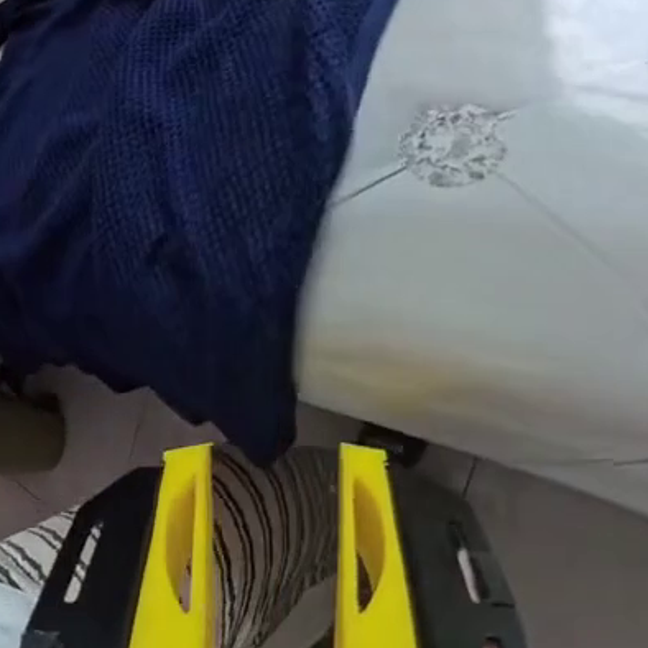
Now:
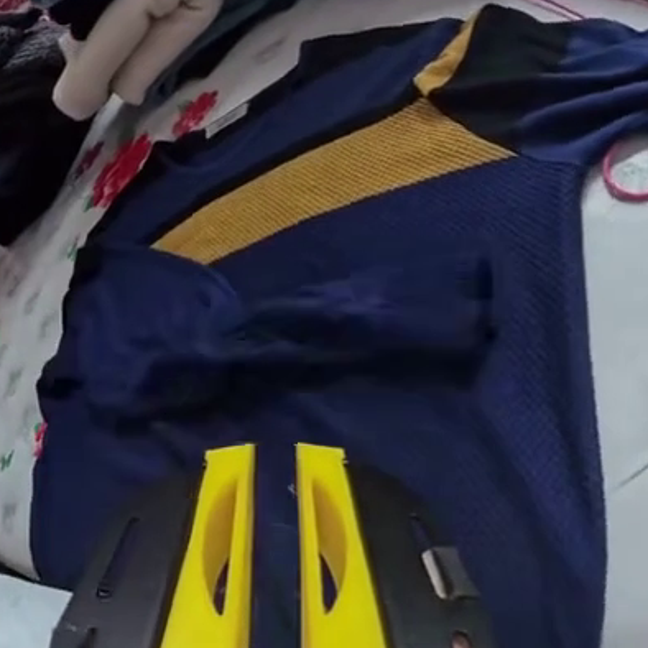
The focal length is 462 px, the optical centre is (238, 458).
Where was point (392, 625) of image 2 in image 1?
on the gripper
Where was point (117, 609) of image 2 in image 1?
on the gripper
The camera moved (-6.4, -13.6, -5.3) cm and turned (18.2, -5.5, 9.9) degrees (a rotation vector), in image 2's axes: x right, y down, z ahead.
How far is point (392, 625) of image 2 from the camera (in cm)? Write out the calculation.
Match in image 1: it moves with the camera, so can't triangulate
Depth by eye ≈ 7.2 cm
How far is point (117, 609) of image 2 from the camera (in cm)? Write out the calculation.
Match in image 1: it moves with the camera, so can't triangulate
Depth by eye ≈ 7.8 cm
